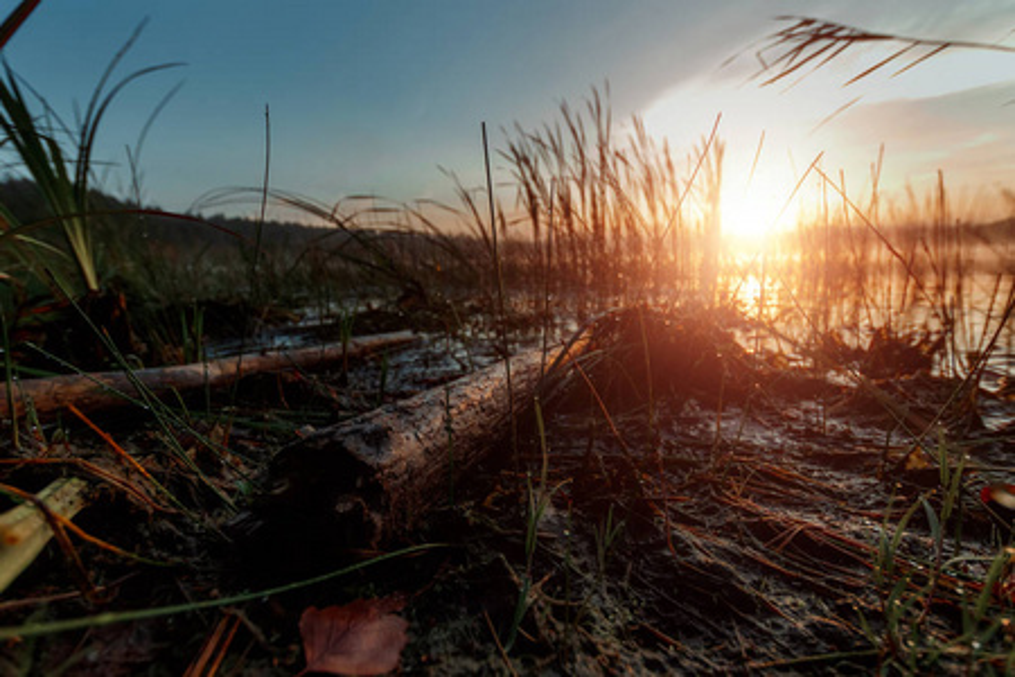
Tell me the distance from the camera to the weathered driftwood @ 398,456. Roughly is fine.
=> 868 millimetres.
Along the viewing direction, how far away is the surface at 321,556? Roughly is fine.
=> 794 millimetres.
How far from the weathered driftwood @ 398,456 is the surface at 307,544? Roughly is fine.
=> 183 millimetres.
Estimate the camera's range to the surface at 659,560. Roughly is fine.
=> 885 millimetres.
